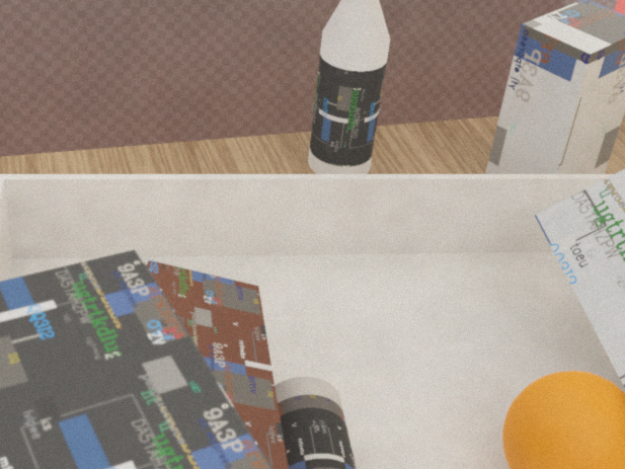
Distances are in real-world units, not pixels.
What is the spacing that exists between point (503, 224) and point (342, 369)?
198mm

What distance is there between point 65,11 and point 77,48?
0.045 metres

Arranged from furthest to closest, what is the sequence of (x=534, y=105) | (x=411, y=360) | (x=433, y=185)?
(x=534, y=105)
(x=433, y=185)
(x=411, y=360)

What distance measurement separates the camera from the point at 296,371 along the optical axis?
0.671 meters

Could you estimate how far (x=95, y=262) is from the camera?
0.242 meters

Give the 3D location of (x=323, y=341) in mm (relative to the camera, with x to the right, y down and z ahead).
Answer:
(8, 76, 697)

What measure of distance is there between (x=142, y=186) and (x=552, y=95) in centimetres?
33.3

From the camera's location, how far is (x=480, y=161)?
0.921 m

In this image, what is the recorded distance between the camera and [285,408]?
578mm

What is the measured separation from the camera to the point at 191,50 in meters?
1.131

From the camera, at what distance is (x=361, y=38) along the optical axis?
2.606 feet

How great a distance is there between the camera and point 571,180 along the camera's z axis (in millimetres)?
770

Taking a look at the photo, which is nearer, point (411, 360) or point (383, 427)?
point (383, 427)

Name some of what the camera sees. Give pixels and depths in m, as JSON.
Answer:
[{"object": "box", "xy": [567, 91], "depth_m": 0.777}]

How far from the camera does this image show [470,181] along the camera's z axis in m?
0.756

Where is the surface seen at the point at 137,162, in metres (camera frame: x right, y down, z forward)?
(-0.154, -0.063, 0.863)

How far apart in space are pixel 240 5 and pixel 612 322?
655mm
